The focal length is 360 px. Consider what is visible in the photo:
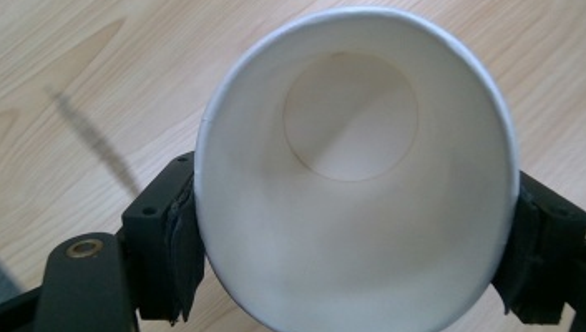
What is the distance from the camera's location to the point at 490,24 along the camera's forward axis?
0.197m

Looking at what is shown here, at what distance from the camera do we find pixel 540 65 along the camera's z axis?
196mm

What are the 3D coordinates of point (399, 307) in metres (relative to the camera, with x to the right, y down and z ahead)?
(0.026, 0.035, 0.088)

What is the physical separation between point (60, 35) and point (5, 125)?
2.10 inches

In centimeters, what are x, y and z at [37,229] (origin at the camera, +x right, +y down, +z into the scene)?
(-12.8, 3.2, 18.0)

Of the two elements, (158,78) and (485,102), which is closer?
(485,102)

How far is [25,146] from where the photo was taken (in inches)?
7.19

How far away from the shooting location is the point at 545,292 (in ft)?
0.241

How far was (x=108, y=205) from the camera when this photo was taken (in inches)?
7.17

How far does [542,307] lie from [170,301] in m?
0.078

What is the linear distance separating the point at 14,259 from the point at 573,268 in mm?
224

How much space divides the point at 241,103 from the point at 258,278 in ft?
0.141

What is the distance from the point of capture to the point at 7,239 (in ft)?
0.588

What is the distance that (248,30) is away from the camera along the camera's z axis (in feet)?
0.627

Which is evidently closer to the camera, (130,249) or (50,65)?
(130,249)

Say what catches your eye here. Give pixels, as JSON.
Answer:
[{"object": "cup", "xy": [356, 193]}]

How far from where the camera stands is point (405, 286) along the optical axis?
0.091 meters

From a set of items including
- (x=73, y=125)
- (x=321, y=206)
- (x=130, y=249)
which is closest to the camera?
(x=130, y=249)
